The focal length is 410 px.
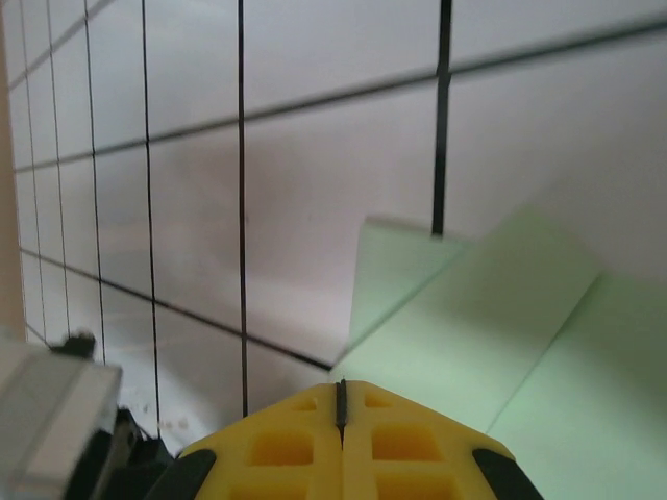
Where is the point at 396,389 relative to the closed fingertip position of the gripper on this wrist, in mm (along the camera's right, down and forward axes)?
(19, 11, 45)

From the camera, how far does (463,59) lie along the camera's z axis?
11.3cm

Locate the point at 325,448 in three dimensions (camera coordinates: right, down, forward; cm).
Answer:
(-0.1, 3.0, 6.4)

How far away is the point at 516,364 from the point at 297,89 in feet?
0.40

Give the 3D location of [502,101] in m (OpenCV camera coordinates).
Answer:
(0.044, -0.040, 0.107)

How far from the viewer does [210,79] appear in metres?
0.20

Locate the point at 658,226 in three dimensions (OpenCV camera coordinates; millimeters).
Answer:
(69, -6, 87)

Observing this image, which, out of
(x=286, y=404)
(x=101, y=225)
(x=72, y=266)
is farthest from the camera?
(x=72, y=266)

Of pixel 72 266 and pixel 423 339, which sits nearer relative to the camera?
pixel 423 339

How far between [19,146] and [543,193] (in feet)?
1.96

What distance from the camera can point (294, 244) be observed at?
0.17 metres

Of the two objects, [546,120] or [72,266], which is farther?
[72,266]

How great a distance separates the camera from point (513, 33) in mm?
104

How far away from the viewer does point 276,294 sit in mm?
177

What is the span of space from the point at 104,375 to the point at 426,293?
0.309 feet

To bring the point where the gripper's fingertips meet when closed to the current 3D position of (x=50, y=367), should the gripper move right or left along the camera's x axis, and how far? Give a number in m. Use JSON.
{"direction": "left", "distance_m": 0.076}

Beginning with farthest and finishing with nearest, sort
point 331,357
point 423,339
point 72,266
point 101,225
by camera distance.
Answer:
point 72,266 > point 101,225 > point 331,357 > point 423,339

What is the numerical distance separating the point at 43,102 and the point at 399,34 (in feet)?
1.40

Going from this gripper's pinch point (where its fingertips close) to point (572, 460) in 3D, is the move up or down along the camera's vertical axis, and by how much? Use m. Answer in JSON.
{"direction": "down", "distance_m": 0.017}

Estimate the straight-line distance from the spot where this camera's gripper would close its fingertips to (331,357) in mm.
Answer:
64

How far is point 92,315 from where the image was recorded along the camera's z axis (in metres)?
0.35

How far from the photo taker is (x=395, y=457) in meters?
0.07

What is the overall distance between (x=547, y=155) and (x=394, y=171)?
0.04 m

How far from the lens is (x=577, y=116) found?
0.313ft

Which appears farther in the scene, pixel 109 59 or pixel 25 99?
pixel 25 99

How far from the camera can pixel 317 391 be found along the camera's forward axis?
8.4 cm

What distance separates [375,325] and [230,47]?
0.461ft
